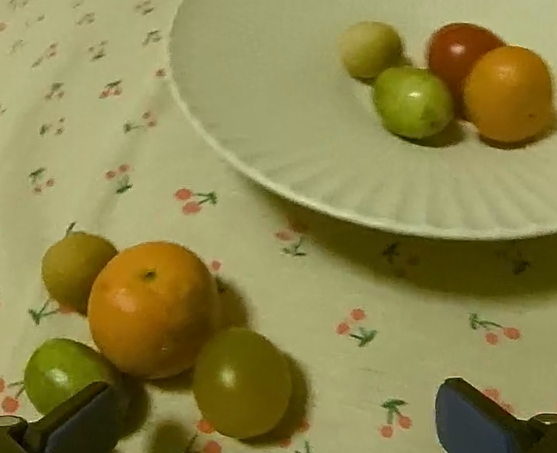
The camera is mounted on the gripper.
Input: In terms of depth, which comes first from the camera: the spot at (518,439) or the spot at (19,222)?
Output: spot at (518,439)
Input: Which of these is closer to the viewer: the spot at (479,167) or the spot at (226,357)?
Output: spot at (226,357)
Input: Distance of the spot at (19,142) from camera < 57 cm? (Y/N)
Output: Y
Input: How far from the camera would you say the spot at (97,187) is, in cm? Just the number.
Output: 23.6
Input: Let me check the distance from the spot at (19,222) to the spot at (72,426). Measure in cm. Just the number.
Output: 14.9
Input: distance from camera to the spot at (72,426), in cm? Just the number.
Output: 10.3
